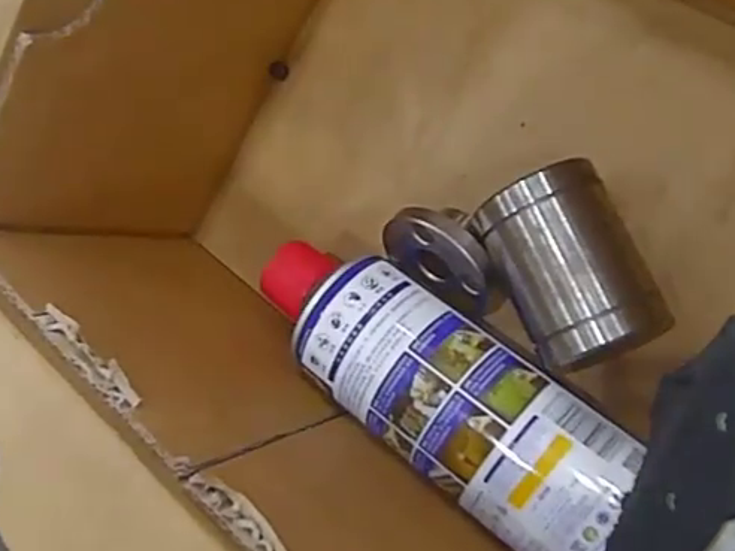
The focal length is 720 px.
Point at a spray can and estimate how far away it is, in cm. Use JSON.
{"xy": [468, 421], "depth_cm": 27.1}
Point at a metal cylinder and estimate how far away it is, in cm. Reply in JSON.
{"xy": [571, 279], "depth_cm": 26.6}
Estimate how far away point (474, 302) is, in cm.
30.9
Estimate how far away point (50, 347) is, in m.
0.255
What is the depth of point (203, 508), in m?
0.224
